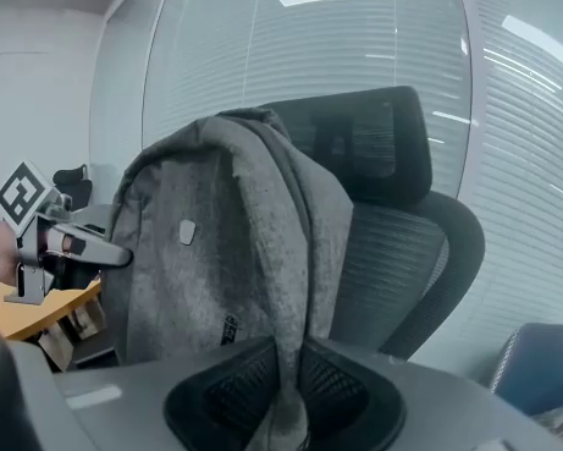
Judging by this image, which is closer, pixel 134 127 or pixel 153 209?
pixel 153 209

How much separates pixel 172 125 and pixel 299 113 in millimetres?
523

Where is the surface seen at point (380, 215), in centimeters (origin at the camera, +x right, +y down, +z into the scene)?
(16.0, -1.9, 27.8)

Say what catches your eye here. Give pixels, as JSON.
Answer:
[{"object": "backpack", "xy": [215, 245]}]

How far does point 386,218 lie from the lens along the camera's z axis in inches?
10.72

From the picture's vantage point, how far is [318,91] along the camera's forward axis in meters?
0.375

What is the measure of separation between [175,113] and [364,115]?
638mm

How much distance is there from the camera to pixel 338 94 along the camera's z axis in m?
0.286

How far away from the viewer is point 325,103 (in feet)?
0.967

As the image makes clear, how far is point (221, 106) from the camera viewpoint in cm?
49.0

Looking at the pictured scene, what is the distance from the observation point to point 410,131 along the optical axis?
0.185 meters

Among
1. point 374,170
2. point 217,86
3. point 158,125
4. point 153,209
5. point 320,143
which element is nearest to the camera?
point 153,209

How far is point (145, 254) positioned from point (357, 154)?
317 mm

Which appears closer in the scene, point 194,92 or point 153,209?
point 153,209

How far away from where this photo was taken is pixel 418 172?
193 mm

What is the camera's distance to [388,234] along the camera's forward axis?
10.93 inches

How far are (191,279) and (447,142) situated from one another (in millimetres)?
479

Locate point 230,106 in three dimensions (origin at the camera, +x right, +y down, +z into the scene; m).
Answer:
(-0.145, -0.338, 0.479)
